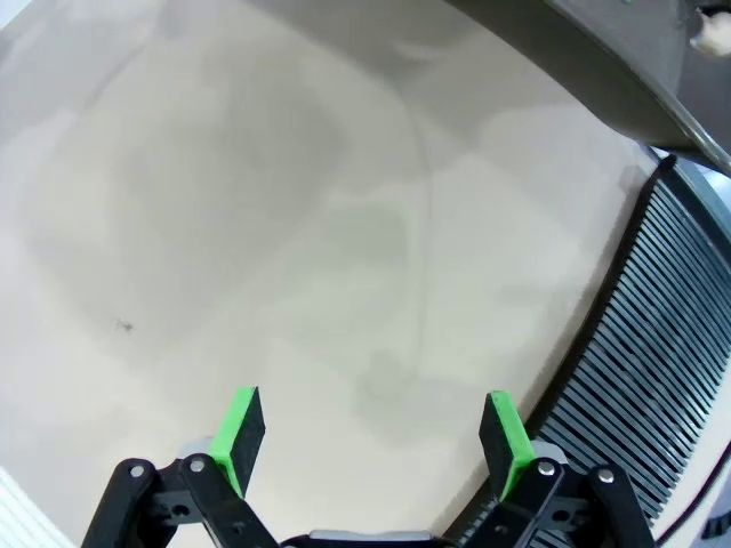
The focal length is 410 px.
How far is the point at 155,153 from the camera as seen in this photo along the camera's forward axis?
0.267 meters

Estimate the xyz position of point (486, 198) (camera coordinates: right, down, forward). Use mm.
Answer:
(92, -66, 296)

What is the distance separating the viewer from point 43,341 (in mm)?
236

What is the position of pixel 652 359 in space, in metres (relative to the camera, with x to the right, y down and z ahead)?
(0.235, 0.061, 0.272)

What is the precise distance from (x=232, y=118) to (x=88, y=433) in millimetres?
256

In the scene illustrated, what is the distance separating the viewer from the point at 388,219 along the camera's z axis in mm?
283

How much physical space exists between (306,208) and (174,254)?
0.319 feet

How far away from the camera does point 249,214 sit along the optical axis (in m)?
0.270

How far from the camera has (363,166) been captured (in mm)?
286

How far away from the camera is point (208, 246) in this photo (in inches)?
10.38

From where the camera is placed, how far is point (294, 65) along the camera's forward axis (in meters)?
0.291

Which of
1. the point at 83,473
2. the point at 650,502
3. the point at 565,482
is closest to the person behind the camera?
the point at 565,482

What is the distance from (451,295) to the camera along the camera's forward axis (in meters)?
0.282

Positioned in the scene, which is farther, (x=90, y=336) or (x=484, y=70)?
(x=484, y=70)

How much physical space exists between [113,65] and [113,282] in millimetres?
194

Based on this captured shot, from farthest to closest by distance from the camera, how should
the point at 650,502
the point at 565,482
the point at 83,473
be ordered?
the point at 650,502, the point at 83,473, the point at 565,482

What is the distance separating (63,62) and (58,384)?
0.287m

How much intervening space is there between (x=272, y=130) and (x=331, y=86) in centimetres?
6.0

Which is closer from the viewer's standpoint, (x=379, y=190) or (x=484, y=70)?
(x=379, y=190)

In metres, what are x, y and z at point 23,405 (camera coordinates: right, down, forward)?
(-0.263, 0.093, 0.226)

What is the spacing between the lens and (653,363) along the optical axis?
0.895 ft

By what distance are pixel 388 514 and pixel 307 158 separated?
258 millimetres

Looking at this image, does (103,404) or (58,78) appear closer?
(103,404)
